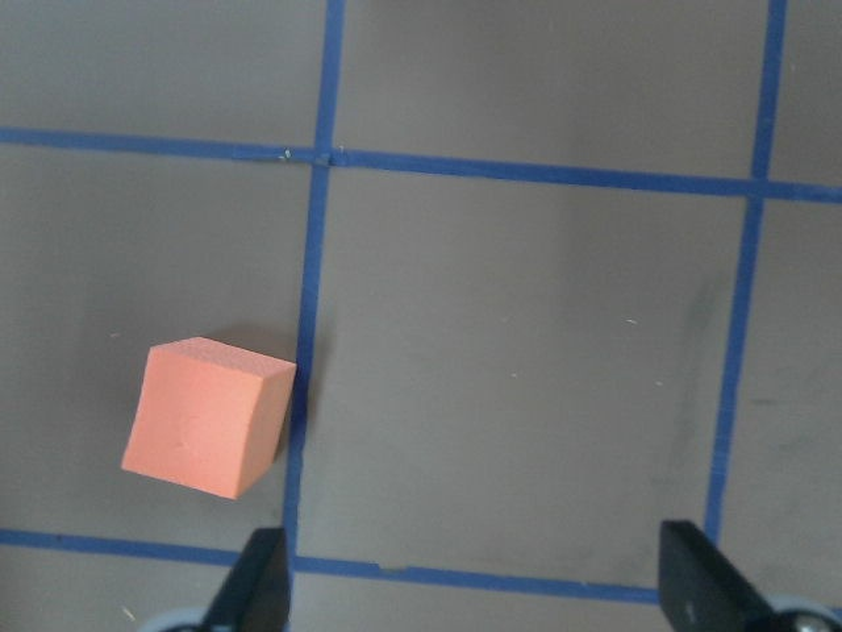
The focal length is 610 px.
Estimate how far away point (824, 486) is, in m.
0.347
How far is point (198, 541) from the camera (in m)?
0.362
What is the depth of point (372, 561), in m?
0.359
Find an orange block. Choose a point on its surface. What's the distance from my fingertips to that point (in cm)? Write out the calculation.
Where the fingertips would meet: at (469, 538), depth: about 16.0 cm
Orange block: at (208, 416), depth: about 29.3 cm
Forward = object depth - fingertip depth = 29.3 - 16.0 = 13.3 cm
Right of the fingertips: about -11.5 cm
Down from the fingertips: about -1.0 cm
Straight-line distance = sqrt(forward^2 + right^2 + down^2) = sqrt(13.3^2 + (-11.5)^2 + (-1.0)^2) = 17.6 cm
